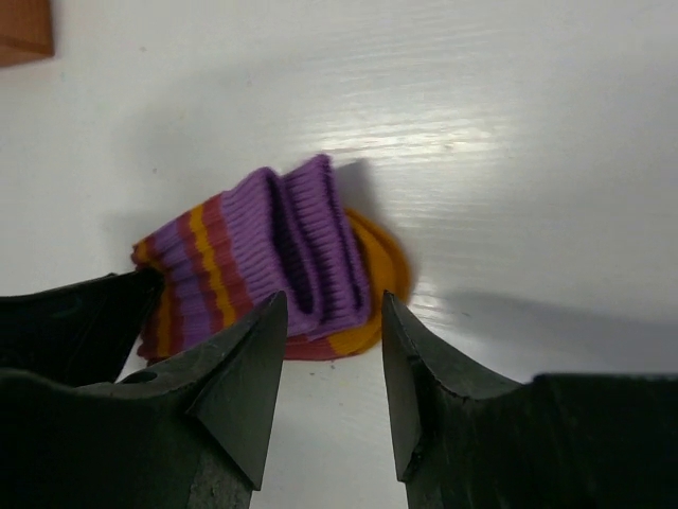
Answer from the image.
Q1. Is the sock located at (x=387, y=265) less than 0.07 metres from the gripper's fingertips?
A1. yes

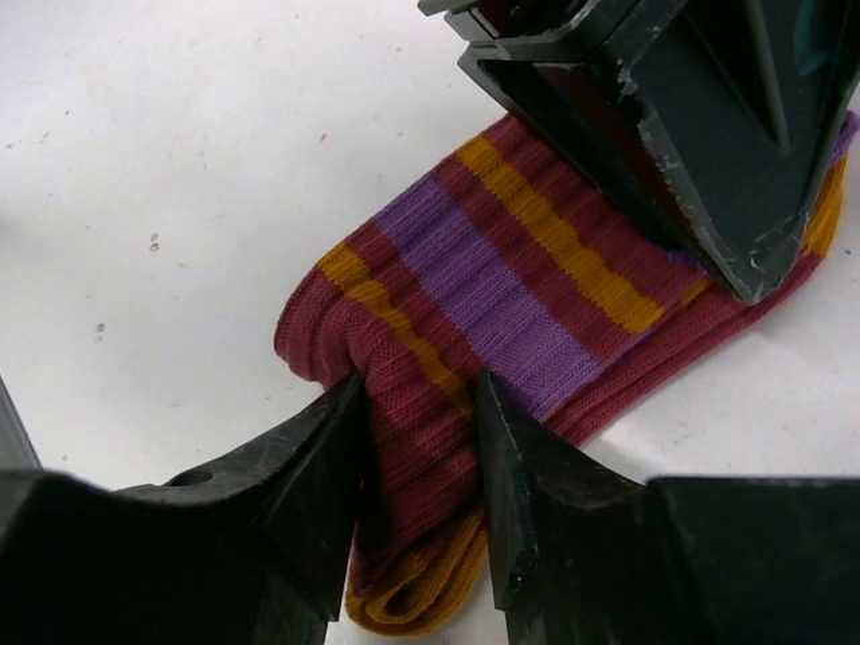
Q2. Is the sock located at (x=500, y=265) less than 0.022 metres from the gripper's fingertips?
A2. no

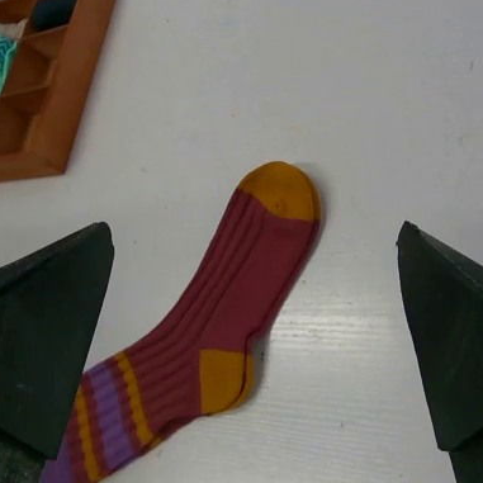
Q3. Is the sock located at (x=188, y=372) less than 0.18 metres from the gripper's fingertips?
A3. no

